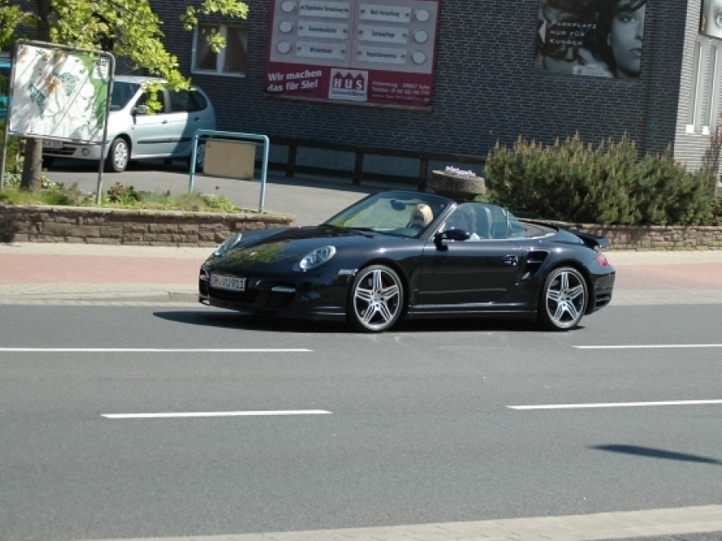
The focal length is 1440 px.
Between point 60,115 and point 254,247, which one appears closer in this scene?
point 254,247

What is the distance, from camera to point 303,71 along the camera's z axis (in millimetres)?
32266

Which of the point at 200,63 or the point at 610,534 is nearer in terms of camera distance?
the point at 610,534

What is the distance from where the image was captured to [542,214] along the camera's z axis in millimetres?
23733

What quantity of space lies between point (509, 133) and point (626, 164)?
7.10 m

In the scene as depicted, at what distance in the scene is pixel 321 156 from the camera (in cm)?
3124

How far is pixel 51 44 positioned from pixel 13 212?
2.38 metres

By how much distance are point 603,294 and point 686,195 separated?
9.37 metres

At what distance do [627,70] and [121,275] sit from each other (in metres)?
16.3

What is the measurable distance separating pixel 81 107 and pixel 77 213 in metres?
1.75

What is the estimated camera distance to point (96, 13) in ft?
63.1

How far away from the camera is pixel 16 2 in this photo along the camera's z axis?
111 feet

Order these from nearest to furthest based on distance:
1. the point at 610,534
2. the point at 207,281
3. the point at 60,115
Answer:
the point at 610,534 → the point at 207,281 → the point at 60,115

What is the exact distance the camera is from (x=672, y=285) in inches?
801

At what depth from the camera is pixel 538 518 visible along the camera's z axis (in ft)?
23.7

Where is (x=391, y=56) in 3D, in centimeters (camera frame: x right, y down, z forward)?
(66, -469, 3154)

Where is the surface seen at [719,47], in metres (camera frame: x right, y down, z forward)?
(7.89, -4.91, 31.51)

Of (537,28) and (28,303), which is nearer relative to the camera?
(28,303)

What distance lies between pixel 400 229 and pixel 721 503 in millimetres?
6942

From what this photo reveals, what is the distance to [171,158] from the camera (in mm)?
28331

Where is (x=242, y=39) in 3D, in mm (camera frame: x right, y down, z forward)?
(-2723, -5300, 33080)

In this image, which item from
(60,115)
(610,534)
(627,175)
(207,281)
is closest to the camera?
(610,534)

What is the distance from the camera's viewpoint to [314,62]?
3216 centimetres
